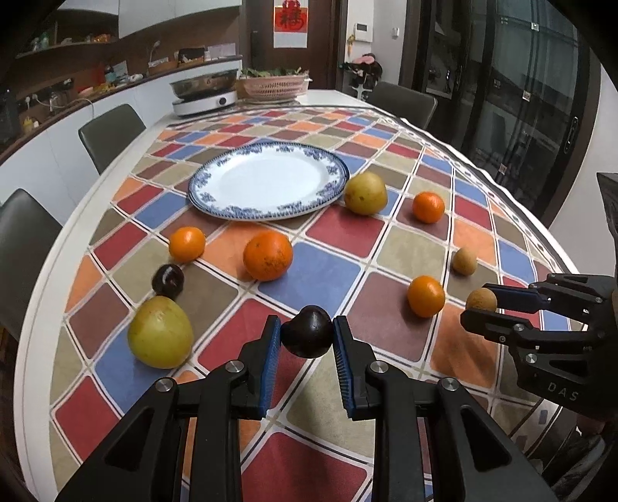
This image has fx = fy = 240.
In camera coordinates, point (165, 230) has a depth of 24.0cm.
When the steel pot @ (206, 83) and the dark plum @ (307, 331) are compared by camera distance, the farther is the steel pot.
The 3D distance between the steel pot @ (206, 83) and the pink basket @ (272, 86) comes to 22.5cm.
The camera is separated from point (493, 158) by 100.1cm.
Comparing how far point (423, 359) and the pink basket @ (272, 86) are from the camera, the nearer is point (423, 359).
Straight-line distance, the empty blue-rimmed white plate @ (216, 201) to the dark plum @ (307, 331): 21.2cm.
